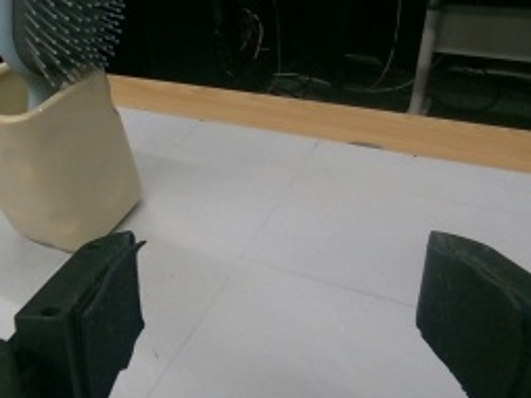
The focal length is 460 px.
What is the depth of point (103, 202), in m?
0.308
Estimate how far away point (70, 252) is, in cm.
31.6
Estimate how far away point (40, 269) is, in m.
0.314
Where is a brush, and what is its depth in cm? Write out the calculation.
Position in the image: (55, 36)
Opposite edges: (1, 54), (111, 54)
Size in the image = 111 - 1 = 110 px
Actual size: about 6.4 cm
Distance from the camera = focal length * actual size / size in the image = 460 * 6.4 / 110 = 26.8 cm
